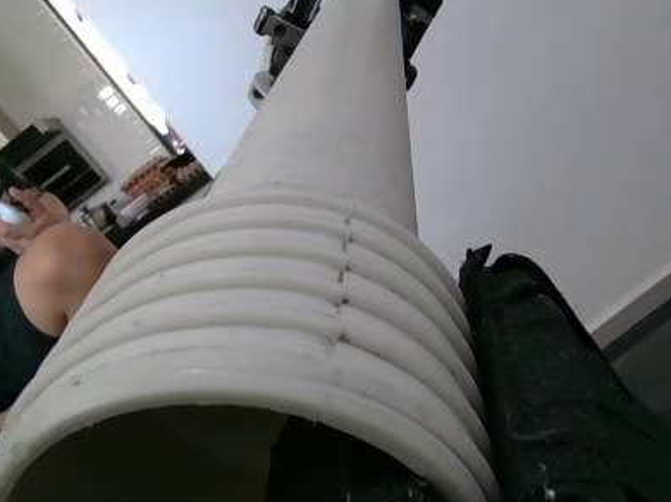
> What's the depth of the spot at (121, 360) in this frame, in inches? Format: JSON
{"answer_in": 2.3}
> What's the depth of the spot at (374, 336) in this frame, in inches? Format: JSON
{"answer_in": 2.4}
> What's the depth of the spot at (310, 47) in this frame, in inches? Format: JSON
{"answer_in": 7.8}
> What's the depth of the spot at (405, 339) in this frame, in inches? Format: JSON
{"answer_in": 2.5}
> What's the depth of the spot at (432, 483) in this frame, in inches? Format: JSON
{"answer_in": 2.3}
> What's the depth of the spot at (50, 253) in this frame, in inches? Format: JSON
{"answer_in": 41.5}
